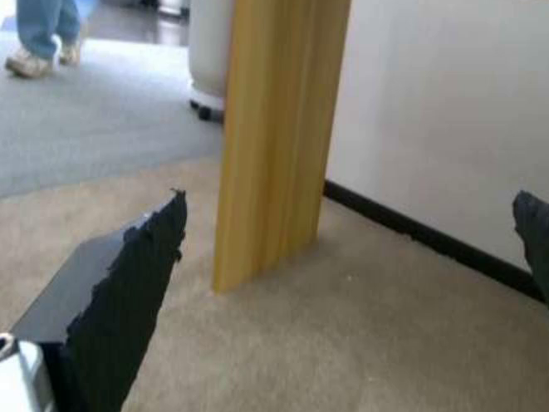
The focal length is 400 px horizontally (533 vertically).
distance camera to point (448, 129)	111.4 centimeters
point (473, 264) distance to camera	109.7 centimeters
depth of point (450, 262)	110.9 centimeters
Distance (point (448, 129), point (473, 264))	30.3 centimeters
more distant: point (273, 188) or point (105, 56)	point (105, 56)
